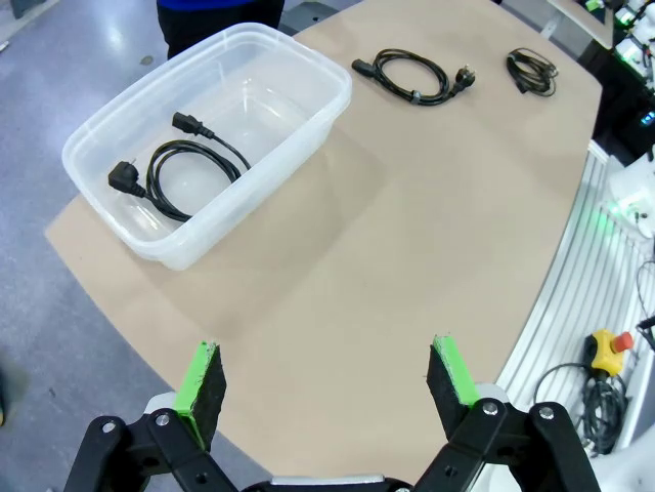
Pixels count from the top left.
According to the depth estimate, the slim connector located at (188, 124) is 46.1 centimeters from the camera.
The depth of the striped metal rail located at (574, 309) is 65.9 centimeters.
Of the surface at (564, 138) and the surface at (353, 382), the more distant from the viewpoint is the surface at (564, 138).
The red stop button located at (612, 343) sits 56.8 centimeters from the camera.
